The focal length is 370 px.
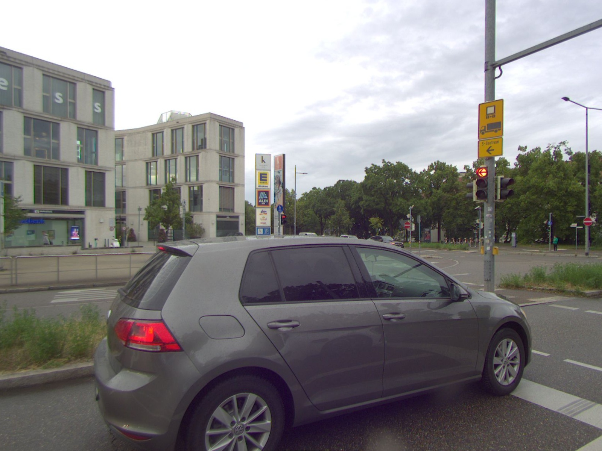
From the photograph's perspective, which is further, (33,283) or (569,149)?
(569,149)

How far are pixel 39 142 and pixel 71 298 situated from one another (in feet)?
135

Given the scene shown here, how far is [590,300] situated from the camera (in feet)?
27.2

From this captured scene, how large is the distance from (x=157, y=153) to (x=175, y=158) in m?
3.78

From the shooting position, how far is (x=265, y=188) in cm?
3959

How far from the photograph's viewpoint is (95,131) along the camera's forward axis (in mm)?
37474

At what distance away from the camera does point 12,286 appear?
11.1 m

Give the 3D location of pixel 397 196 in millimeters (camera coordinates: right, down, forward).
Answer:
(15459, -4495, 59225)

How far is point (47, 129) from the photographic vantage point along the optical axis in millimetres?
34213

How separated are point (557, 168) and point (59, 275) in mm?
53984

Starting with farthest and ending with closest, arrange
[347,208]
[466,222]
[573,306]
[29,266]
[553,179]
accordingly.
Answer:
[347,208]
[466,222]
[553,179]
[29,266]
[573,306]

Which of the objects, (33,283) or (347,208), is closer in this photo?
(33,283)

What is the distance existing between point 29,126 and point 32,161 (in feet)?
9.52

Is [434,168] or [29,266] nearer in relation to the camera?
[29,266]

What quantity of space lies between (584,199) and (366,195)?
103 feet

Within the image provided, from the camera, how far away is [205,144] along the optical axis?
1915 inches

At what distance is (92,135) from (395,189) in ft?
143

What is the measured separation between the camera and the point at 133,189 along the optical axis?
56.4m

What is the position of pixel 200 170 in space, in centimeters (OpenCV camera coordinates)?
(-1316, -700, 4901)

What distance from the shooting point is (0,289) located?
35.8 feet

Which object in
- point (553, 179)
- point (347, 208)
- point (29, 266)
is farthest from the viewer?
point (347, 208)

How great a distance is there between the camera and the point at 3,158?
104 ft

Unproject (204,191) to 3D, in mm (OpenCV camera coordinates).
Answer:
(-12469, -4305, 48569)
